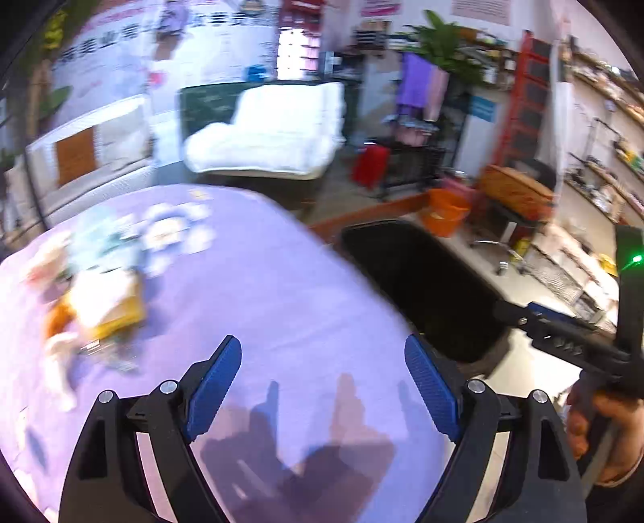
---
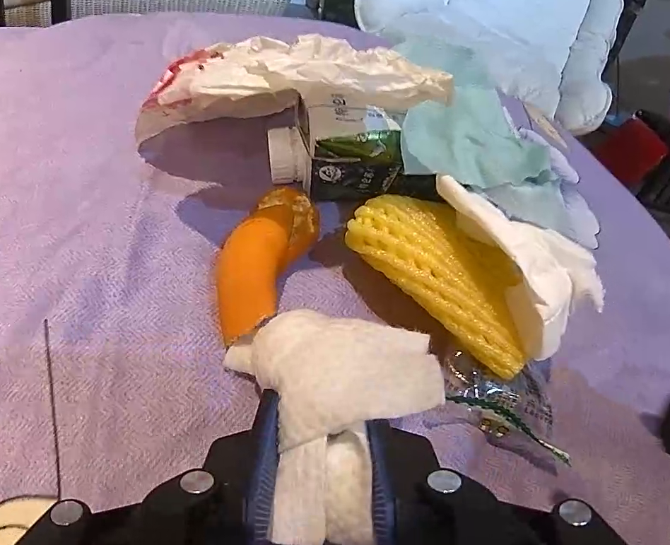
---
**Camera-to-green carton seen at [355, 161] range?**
18.1 cm

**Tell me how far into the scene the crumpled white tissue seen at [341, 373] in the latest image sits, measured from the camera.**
11.3 cm

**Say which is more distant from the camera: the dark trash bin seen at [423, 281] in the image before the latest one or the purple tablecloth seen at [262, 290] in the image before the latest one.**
the dark trash bin

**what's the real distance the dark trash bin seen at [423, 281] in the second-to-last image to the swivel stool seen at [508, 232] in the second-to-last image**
144.3 cm

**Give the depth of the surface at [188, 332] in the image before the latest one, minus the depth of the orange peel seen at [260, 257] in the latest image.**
3.3 cm

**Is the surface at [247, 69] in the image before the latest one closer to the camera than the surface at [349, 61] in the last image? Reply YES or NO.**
NO

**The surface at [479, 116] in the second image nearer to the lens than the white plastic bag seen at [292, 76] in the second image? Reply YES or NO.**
NO

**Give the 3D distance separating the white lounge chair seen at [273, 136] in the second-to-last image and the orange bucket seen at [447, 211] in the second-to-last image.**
118.6 cm

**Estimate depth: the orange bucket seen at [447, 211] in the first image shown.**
141.4 cm

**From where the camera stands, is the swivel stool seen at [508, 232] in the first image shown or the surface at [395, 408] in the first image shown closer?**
the surface at [395, 408] in the first image shown

